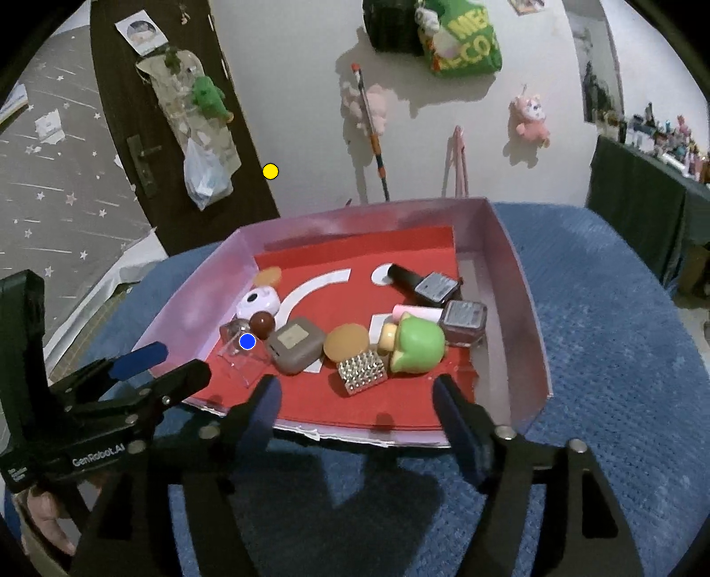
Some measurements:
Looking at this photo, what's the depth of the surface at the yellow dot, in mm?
1361mm
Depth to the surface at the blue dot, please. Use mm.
238mm
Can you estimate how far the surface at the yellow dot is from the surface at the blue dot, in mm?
1435mm
